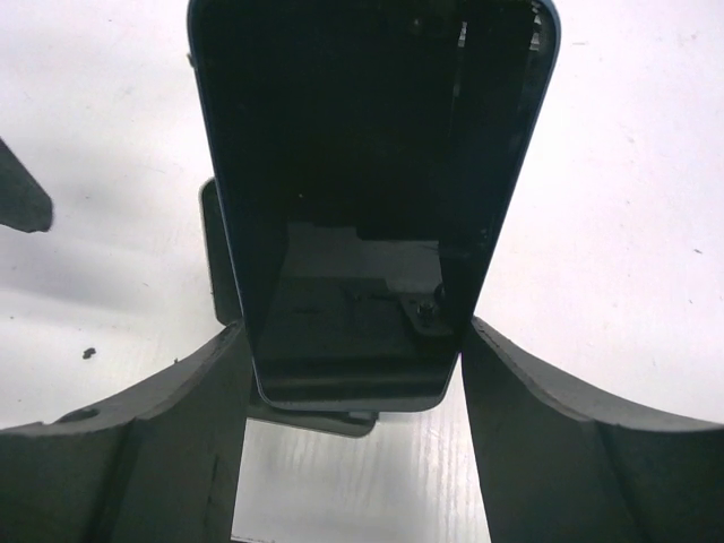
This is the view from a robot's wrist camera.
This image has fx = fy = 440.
Of the spot at pixel 525,229 and the spot at pixel 445,46, the one in front from the camera's view is the spot at pixel 445,46.
The camera sees the spot at pixel 270,489 at a depth of 19 centimeters.
Between the spot at pixel 380,52 and the spot at pixel 595,341, the lens is nearest to the spot at pixel 380,52.
